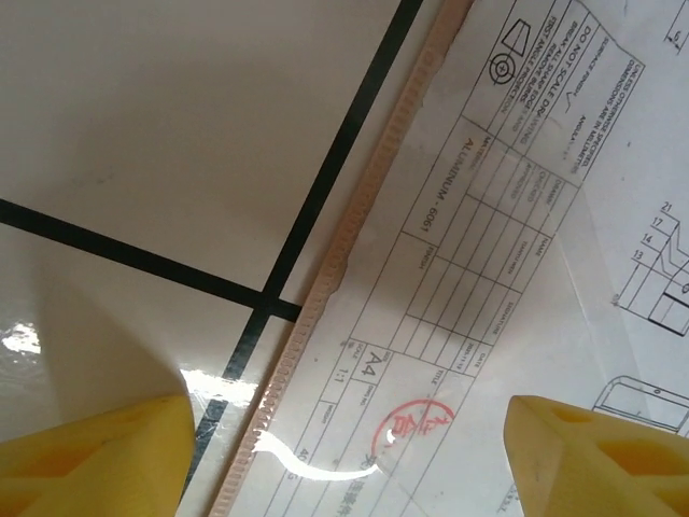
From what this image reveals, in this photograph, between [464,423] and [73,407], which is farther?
[464,423]

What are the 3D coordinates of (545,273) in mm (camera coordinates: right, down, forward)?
(52, 3, 110)

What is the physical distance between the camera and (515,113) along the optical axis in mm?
93

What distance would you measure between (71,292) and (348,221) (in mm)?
55

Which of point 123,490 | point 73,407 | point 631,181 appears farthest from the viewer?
point 631,181

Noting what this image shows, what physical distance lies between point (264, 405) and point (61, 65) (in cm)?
7.7

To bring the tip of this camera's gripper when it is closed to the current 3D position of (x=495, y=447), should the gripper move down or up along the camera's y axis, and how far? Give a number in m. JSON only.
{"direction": "down", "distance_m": 0.021}

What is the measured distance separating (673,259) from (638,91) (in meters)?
0.051

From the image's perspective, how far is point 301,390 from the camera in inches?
3.94

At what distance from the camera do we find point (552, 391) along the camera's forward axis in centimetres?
12.4

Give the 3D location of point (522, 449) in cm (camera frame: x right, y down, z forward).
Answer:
(3.7, 3.8, 8.6)

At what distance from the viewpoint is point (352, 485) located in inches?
4.48

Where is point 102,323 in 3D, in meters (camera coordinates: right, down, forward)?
(-0.047, 0.012, 0.083)

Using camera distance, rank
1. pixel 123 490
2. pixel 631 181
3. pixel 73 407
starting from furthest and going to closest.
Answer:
pixel 631 181 → pixel 73 407 → pixel 123 490

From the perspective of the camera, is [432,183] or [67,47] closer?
[67,47]

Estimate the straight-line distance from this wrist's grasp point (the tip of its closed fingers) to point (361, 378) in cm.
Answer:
1.2

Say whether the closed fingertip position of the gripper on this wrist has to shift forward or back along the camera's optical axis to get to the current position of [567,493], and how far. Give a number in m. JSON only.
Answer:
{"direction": "back", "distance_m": 0.024}

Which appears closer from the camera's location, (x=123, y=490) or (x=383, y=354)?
(x=123, y=490)

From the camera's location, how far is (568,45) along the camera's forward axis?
92 mm

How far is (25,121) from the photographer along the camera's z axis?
6.9 cm

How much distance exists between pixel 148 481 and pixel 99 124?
6.3 cm

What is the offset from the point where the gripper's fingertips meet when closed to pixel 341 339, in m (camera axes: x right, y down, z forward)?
(-0.002, -0.016, 0.005)

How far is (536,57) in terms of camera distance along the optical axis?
0.091m

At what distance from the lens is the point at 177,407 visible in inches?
3.36

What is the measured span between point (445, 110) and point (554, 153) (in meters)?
0.031

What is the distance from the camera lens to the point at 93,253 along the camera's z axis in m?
0.079
